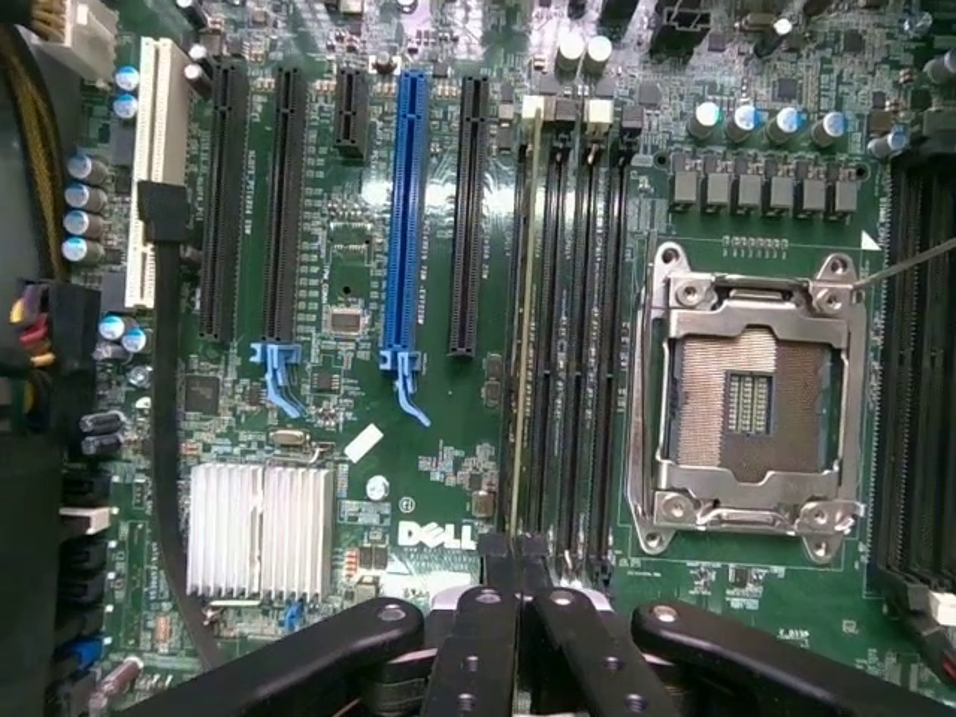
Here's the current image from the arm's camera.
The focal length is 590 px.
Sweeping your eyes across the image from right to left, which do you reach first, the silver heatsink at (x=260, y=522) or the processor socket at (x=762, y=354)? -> The processor socket
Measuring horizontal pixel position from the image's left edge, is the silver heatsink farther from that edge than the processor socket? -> No
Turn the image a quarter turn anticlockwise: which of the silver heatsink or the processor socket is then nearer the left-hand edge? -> The processor socket
